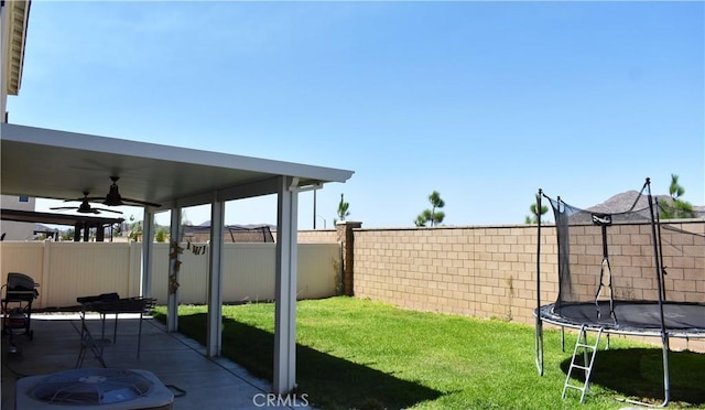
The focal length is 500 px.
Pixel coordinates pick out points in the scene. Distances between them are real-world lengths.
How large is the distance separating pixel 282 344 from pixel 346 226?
8.64 metres

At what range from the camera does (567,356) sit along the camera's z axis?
21.1 feet

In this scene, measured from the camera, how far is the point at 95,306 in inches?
223

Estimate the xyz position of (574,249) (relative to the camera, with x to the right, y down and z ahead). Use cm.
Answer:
(273, 55, 612)

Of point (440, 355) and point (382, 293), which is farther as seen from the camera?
point (382, 293)

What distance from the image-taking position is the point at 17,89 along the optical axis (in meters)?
9.57

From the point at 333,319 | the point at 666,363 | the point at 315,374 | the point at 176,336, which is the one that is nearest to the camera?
the point at 666,363

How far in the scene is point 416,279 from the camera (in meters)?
11.2

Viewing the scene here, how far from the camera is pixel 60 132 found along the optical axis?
3.71 metres

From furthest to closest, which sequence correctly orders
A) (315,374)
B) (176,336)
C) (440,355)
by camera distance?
1. (176,336)
2. (440,355)
3. (315,374)

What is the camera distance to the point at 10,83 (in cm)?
898

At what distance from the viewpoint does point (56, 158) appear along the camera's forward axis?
4500 millimetres

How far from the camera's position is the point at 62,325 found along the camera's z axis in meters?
8.61

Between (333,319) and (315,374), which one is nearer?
(315,374)

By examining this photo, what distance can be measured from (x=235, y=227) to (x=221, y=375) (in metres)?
11.0

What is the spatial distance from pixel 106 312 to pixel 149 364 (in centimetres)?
85

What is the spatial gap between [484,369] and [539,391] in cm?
94

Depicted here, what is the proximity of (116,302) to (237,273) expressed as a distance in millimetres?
6565

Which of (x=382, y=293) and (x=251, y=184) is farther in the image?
(x=382, y=293)

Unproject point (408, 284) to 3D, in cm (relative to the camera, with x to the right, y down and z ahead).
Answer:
(128, 184, 1145)

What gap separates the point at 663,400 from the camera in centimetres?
464

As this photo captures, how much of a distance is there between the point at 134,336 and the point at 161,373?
8.52 ft

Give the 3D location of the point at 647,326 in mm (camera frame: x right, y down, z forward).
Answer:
(2860, 1181, 4832)
